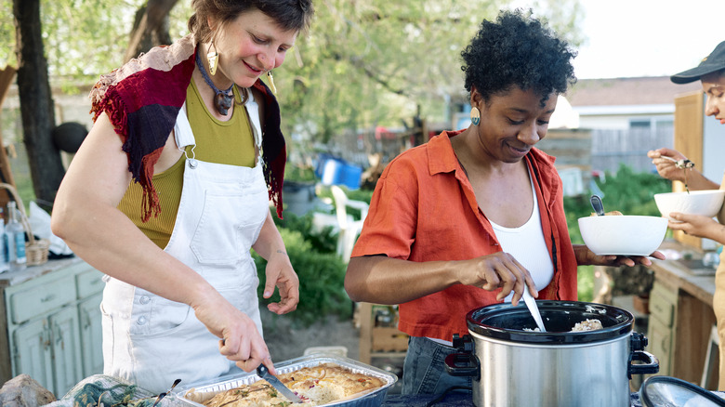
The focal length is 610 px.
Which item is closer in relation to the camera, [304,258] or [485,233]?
[485,233]

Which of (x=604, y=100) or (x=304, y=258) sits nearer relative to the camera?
(x=304, y=258)

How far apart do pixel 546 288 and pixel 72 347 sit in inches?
133

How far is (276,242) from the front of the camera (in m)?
1.97

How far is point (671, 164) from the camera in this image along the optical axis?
2717 mm

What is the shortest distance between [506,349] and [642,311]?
3.62 m

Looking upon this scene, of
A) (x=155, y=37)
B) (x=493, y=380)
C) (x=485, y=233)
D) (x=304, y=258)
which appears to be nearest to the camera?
(x=493, y=380)

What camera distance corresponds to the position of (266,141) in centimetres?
200

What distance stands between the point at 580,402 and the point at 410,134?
8.86m

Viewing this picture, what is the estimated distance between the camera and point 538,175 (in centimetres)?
193

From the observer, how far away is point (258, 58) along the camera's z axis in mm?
1581

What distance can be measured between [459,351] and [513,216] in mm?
587

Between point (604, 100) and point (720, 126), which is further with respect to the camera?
point (604, 100)

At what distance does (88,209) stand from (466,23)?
873 centimetres

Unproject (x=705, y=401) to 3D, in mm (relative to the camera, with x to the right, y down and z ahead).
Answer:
(739, 427, 1308)

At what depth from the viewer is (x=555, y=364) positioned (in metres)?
1.17

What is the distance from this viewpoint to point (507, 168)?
1.91 meters

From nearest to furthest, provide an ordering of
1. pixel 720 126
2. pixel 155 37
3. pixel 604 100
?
pixel 720 126 < pixel 155 37 < pixel 604 100

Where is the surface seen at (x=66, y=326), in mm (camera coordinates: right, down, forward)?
(-1923, 800, 3947)

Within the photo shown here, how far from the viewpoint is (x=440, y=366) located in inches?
68.0

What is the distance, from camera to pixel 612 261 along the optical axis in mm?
1684

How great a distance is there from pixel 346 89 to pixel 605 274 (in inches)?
318

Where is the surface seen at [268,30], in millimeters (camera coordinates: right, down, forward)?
(-243, -446, 1563)
